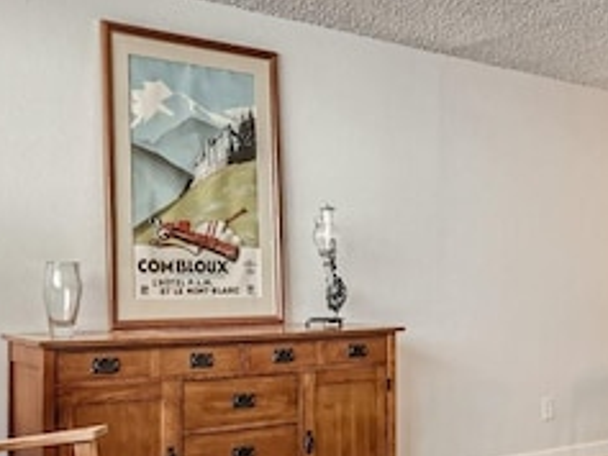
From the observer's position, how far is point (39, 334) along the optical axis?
2895 millimetres

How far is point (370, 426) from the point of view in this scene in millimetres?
3431

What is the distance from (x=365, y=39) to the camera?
414 cm

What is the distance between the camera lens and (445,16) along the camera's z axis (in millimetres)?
3841

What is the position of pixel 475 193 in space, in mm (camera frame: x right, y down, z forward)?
(894, -174, 4536)

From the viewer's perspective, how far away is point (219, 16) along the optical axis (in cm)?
366

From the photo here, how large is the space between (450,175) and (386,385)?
138 centimetres

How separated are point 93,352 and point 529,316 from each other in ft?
9.18

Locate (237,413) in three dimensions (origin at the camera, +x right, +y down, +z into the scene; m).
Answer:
(-0.25, 0.68, 3.05)

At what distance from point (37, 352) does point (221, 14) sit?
1727mm

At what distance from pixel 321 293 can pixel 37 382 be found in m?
1.57

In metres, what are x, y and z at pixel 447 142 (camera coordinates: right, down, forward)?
(0.73, -0.43, 4.44)

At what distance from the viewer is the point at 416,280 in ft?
14.0

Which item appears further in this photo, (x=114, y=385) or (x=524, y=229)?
(x=524, y=229)

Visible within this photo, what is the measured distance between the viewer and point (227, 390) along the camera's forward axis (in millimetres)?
3028

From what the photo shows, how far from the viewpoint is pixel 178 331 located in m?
3.21

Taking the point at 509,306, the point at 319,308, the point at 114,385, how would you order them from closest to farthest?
the point at 114,385 < the point at 319,308 < the point at 509,306

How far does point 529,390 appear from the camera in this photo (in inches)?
185

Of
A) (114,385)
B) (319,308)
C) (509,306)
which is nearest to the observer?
(114,385)

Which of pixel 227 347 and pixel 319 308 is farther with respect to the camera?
pixel 319 308

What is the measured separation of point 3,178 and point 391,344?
1657 mm

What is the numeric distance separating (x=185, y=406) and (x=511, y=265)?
2371 mm
